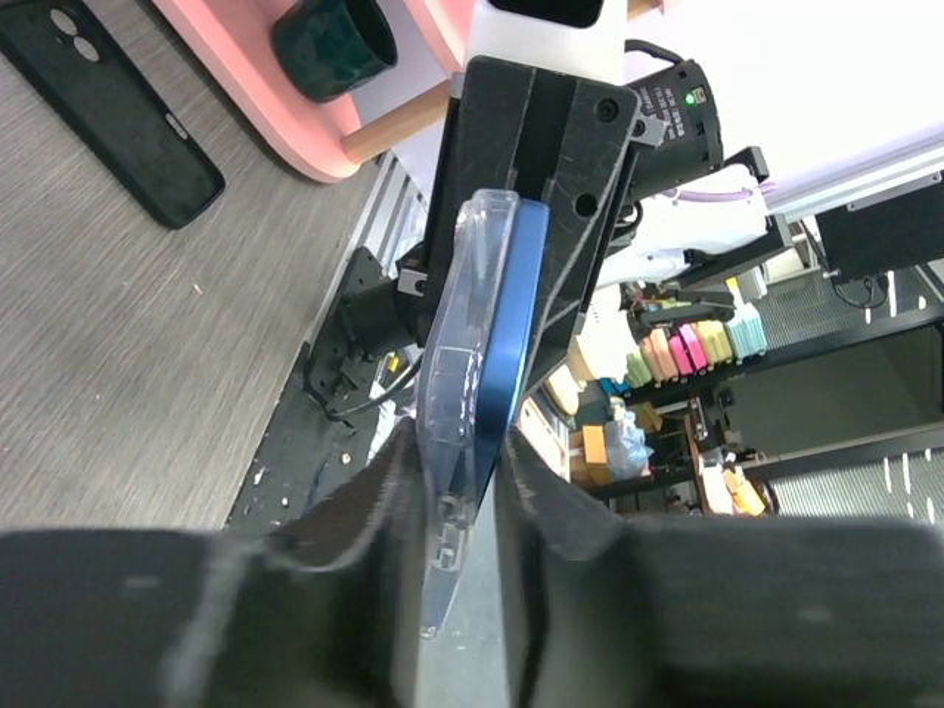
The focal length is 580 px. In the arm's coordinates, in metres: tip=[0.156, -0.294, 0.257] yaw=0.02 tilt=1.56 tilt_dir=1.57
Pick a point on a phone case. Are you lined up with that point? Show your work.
Phone case: pixel (56, 43)
Going straight down, the gripper lands: left of the image
Offset right in the image ≈ -0.105 m (as if seen from straight overhead; perspective puts the point's pixel right of the landing spot)
Offset up in the image ≈ 0.297 m
Image right, in the arm's axes = (cos(yaw), sin(yaw)) = (cos(0.02), sin(0.02)) = (1.000, 0.020)
Image up, in the arm's axes = (-sin(yaw), cos(yaw)) = (-0.020, 1.000)
Move = offset right × image right + offset up × image up = -0.105 × (1.000, 0.020) + 0.297 × (-0.020, 1.000) = (-0.111, 0.295) m
New position = tip + move = (0.156, -0.294) + (-0.111, 0.295) = (0.045, 0.001) m
Length of the move = √((-0.111)² + 0.295²) = 0.315 m
Lined up (within 0.02 m)? 0.315 ≥ 0.02, so no
